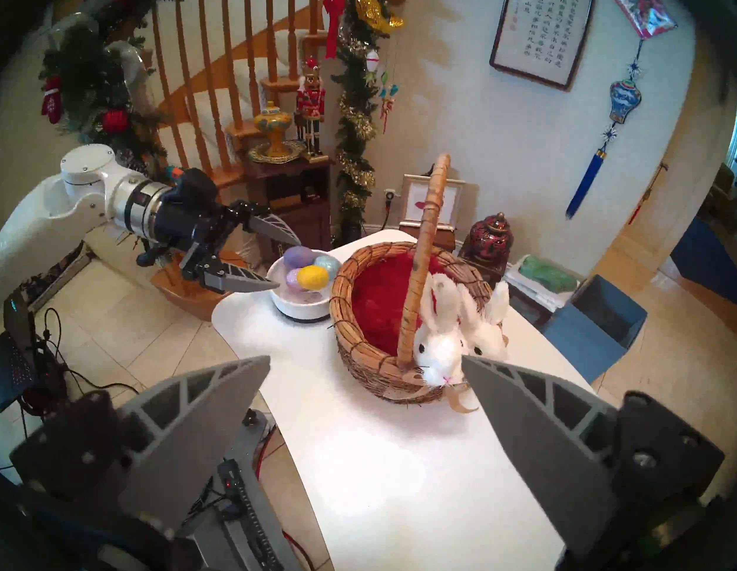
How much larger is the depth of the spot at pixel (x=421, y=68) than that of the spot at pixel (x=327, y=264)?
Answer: 0.71 metres
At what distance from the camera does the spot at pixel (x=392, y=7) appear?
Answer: 1.01 metres
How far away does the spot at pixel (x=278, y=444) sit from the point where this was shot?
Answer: 1.03 metres
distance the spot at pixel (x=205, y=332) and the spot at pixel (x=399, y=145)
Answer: 1.39 metres
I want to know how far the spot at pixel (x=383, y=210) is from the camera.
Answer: 1.73 metres
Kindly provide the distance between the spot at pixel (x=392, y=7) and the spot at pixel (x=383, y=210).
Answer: 1.01 metres
